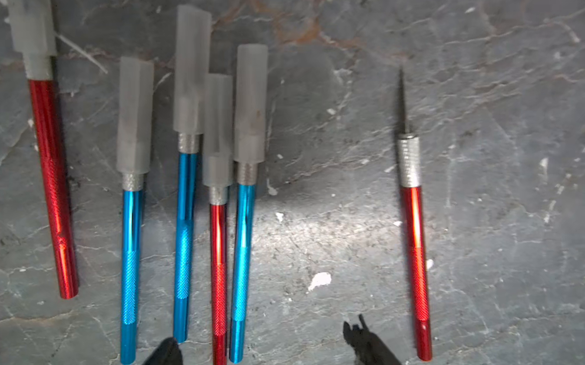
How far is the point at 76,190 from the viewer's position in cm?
12.1

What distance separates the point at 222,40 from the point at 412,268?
0.406 ft

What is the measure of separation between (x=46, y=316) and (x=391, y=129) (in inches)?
7.42

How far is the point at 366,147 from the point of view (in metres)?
0.126

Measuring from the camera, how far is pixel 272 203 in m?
0.131

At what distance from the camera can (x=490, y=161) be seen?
13.2 centimetres

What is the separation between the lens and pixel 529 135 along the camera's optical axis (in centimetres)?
13.0

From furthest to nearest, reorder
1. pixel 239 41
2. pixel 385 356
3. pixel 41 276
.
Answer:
pixel 41 276, pixel 239 41, pixel 385 356

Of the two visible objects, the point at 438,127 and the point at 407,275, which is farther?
the point at 407,275

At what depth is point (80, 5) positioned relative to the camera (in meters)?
0.102

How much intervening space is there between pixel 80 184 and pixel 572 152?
212 mm

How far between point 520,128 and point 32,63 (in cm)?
19.0

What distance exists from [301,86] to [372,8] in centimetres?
3.6

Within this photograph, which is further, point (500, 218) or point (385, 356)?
point (500, 218)

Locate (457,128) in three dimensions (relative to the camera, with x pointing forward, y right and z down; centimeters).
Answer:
(12.7, 6.7, -2.1)

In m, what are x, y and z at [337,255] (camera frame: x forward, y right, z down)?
(0.141, 0.021, 0.033)

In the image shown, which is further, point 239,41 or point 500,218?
point 500,218

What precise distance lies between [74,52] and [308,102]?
0.300 ft

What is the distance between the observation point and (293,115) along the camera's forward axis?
120 mm

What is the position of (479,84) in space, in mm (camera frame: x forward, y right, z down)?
(122, 73, -36)

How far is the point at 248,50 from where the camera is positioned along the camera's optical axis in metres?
0.106

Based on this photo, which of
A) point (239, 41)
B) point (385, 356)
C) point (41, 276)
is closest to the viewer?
point (385, 356)

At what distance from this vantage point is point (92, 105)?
11.2 centimetres
